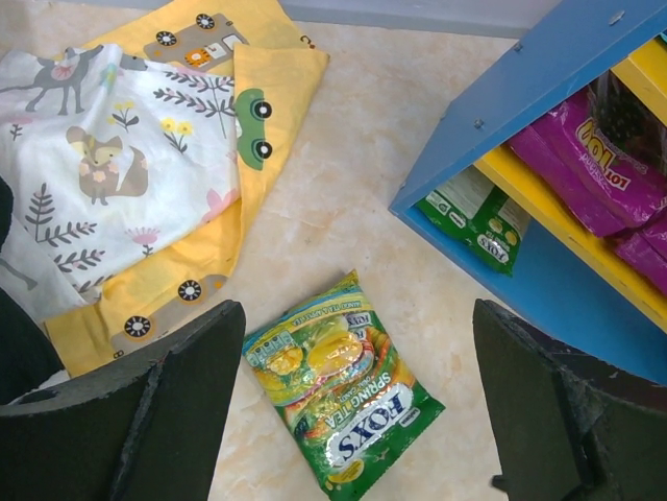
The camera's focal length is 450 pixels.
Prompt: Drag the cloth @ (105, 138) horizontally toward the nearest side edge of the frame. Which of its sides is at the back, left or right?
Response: Right

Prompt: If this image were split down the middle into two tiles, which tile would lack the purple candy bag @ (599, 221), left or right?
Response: Left

